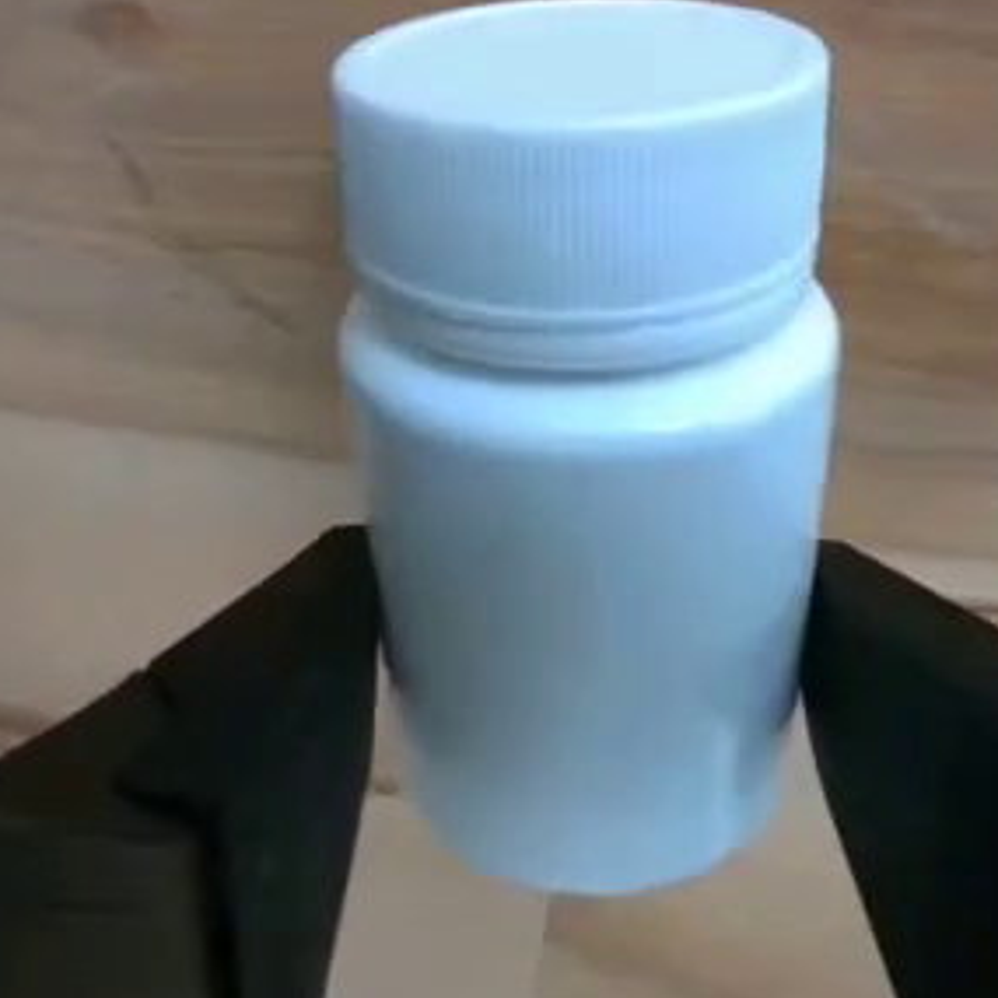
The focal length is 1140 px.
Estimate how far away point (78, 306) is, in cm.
12.3
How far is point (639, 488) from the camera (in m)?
0.079
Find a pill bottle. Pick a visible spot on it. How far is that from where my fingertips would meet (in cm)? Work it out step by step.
Where the fingertips would meet: pixel (599, 593), depth ≈ 11.0 cm
Pill bottle: pixel (586, 421), depth ≈ 7.8 cm
Forward = object depth - fingertip depth = 7.8 - 11.0 = -3.2 cm
Right of the fingertips ≈ -0.4 cm
Down from the fingertips ≈ -1.7 cm
Straight-line distance = √(forward² + right² + down²) = √((-3.2)² + (-0.4)² + (-1.7)²) = 3.6 cm
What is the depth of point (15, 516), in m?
0.140
